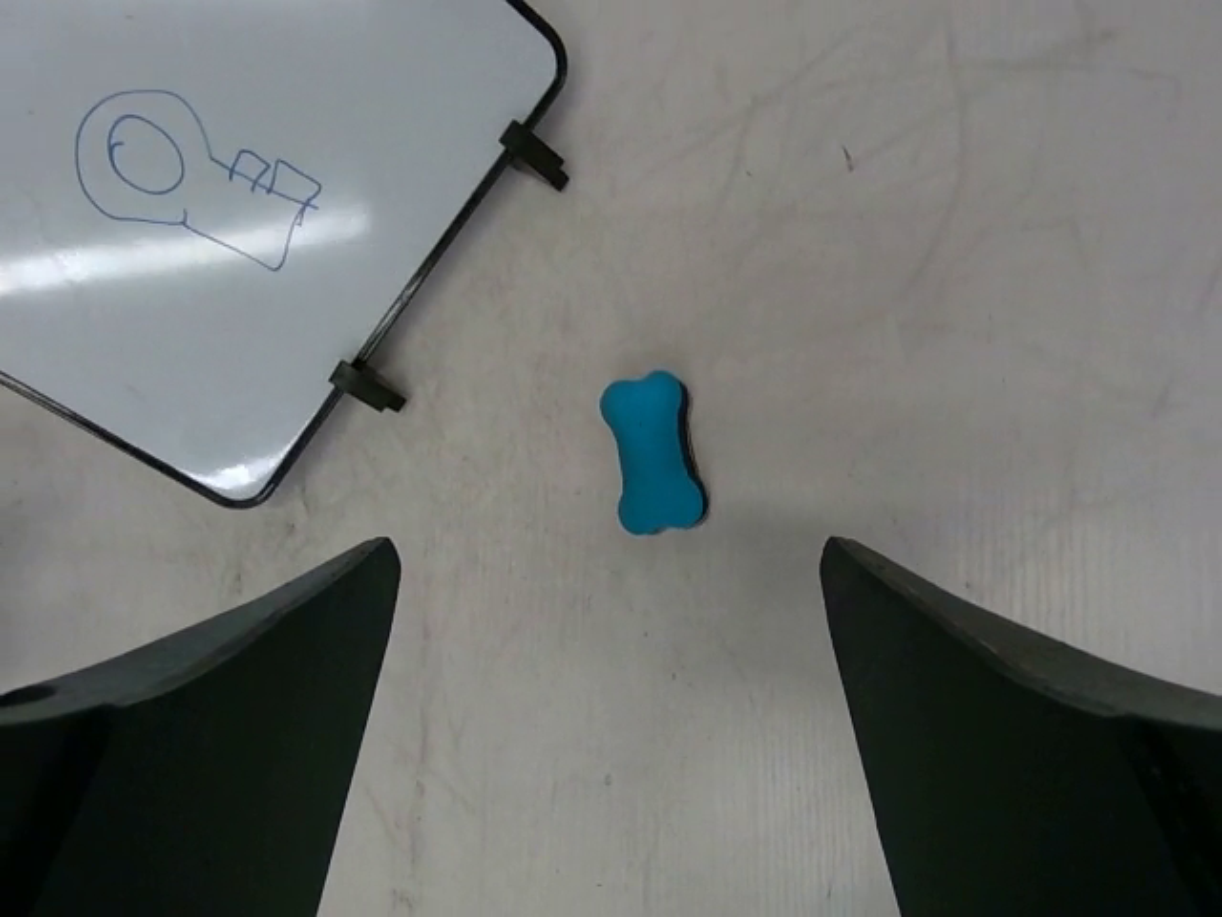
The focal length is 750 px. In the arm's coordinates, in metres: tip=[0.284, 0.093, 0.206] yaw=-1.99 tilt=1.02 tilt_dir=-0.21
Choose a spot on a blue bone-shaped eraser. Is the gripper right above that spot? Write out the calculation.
Blue bone-shaped eraser: at (642, 409)
Going straight down, the gripper lands at: (757, 551)
Offset right in the image ~ -0.048 m
Offset up in the image ~ 0.065 m
Image right, in the arm's axes = (cos(yaw), sin(yaw)) = (cos(-1.99), sin(-1.99)) = (-0.407, -0.913)
Image up, in the arm's axes = (-sin(yaw), cos(yaw)) = (0.913, -0.407)
Move = offset right * image right + offset up * image up = -0.048 * (-0.407, -0.913) + 0.065 * (0.913, -0.407) = (0.079, 0.017) m
New position = tip + move = (0.284, 0.093) + (0.079, 0.017) = (0.363, 0.110) m
Distance to move = sqrt(0.079**2 + 0.017**2) = 0.081 m
Lined up (within 0.02 m)? 0.081 >= 0.02, so no
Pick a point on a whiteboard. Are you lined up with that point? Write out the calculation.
Whiteboard: at (235, 176)
Going straight down, the gripper lands at: (757, 551)
Offset right in the image ~ -0.230 m
Offset up in the image ~ 0.180 m
Image right, in the arm's axes = (cos(yaw), sin(yaw)) = (cos(-1.99), sin(-1.99)) = (-0.407, -0.913)
Image up, in the arm's axes = (-sin(yaw), cos(yaw)) = (0.913, -0.407)
Move = offset right * image right + offset up * image up = -0.230 * (-0.407, -0.913) + 0.180 * (0.913, -0.407) = (0.258, 0.137) m
New position = tip + move = (0.284, 0.093) + (0.258, 0.137) = (0.542, 0.230) m
Distance to move = sqrt(0.258**2 + 0.137**2) = 0.292 m
Lined up (within 0.02 m)? 0.292 >= 0.02, so no
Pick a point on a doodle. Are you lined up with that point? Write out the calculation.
Doodle: at (149, 167)
Going straight down, the gripper lands at: (757, 551)
Offset right in the image ~ -0.261 m
Offset up in the image ~ 0.181 m
Image right, in the arm's axes = (cos(yaw), sin(yaw)) = (cos(-1.99), sin(-1.99)) = (-0.407, -0.913)
Image up, in the arm's axes = (-sin(yaw), cos(yaw)) = (0.913, -0.407)
Move = offset right * image right + offset up * image up = -0.261 * (-0.407, -0.913) + 0.181 * (0.913, -0.407) = (0.271, 0.165) m
New position = tip + move = (0.284, 0.093) + (0.271, 0.165) = (0.555, 0.258) m
Distance to move = sqrt(0.271**2 + 0.165**2) = 0.317 m
Lined up (within 0.02 m)? 0.317 >= 0.02, so no
